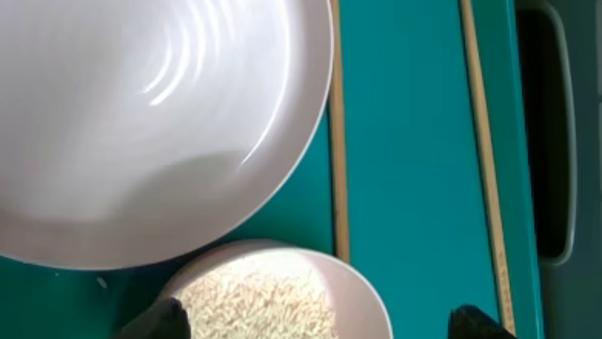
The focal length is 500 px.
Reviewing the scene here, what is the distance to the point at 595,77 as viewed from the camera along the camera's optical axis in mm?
245

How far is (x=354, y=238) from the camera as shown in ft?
0.890

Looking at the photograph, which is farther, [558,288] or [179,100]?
[558,288]

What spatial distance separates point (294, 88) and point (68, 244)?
0.120 m

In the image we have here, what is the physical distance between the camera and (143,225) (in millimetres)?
230

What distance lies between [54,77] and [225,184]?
0.280 ft

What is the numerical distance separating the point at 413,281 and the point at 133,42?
0.643 ft

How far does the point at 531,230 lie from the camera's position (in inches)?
11.67

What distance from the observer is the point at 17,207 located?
21.2 centimetres

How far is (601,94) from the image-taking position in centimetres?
24.4

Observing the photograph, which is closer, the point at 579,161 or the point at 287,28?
the point at 287,28

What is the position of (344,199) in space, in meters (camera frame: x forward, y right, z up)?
(0.259, 0.022, -0.015)

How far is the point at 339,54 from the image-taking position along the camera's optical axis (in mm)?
245

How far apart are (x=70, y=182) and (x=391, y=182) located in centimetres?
15.8

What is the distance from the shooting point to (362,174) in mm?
265

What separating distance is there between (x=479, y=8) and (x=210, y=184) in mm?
171

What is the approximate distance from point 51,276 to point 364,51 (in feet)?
0.591

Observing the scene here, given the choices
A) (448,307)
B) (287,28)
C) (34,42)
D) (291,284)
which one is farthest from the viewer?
(448,307)

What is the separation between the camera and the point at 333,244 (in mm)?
267

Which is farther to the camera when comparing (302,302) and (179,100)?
(302,302)

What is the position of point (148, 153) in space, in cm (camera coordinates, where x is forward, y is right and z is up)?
(22.7, -6.8, 0.7)

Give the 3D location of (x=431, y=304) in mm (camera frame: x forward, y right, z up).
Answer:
(297, 78, -80)

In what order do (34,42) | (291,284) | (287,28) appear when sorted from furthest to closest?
1. (291,284)
2. (287,28)
3. (34,42)
